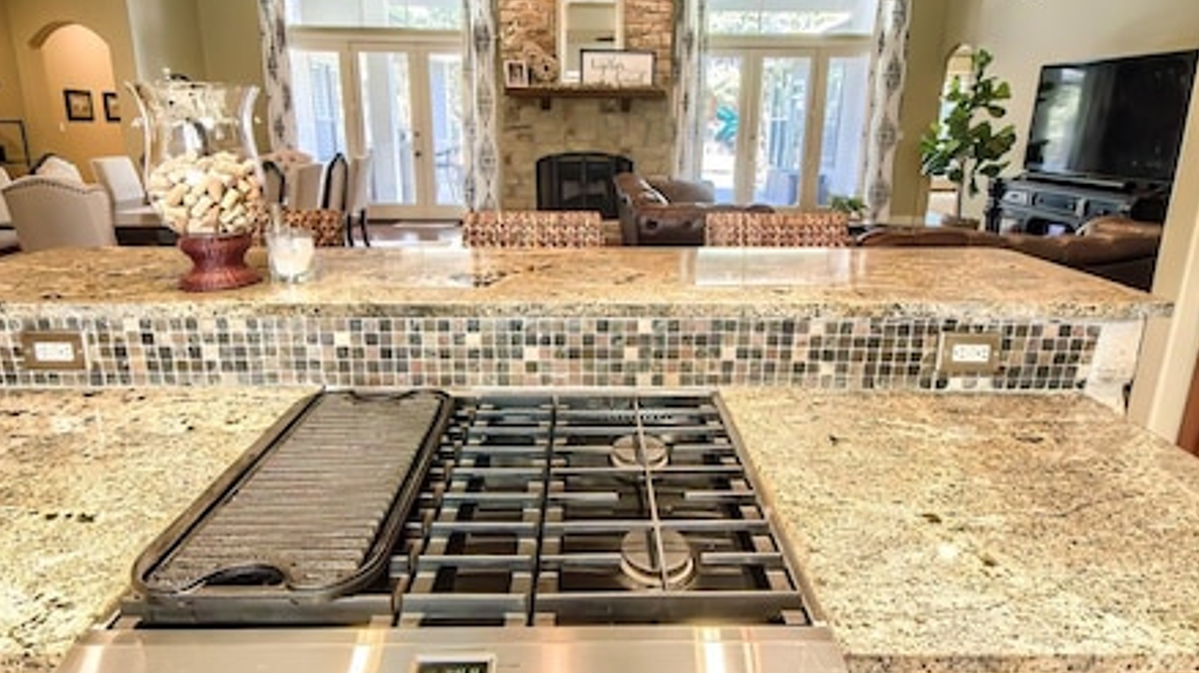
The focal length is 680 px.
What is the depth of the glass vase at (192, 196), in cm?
118.8
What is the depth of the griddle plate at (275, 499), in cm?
78.1
